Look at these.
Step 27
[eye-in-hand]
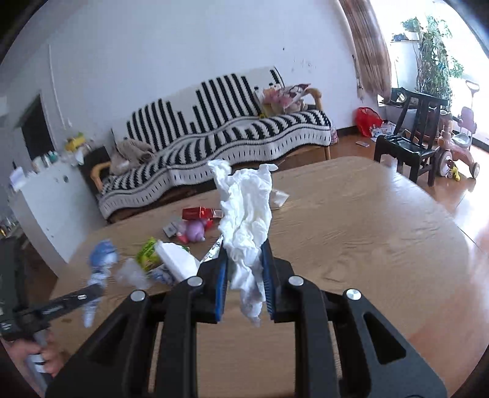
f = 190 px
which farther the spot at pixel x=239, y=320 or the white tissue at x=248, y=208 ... spot at pixel x=239, y=320
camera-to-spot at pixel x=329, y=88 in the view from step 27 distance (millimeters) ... 1707
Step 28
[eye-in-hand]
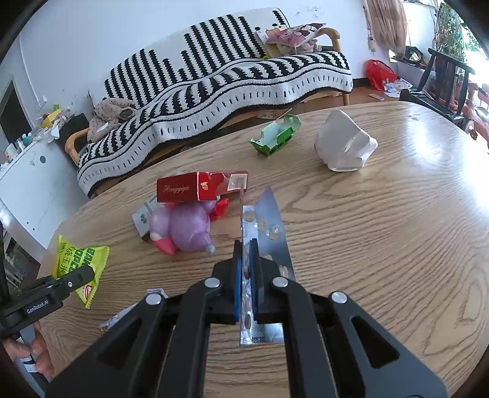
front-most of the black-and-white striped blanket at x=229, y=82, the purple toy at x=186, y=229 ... purple toy
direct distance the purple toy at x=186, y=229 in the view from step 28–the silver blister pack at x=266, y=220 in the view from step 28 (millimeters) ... 75
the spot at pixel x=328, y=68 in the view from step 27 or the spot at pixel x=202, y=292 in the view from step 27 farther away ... spot at pixel x=328, y=68 in the view from step 27
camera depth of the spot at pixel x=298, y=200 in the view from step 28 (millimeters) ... 195
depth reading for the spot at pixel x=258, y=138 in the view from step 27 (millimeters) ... 1062
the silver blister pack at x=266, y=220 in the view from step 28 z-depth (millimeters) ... 150
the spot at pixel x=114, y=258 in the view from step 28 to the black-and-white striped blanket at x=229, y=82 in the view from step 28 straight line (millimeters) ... 803
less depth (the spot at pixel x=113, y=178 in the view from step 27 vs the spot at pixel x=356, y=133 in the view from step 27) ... spot at pixel x=113, y=178 in the view from step 27
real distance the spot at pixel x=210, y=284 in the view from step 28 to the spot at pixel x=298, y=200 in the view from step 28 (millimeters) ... 144
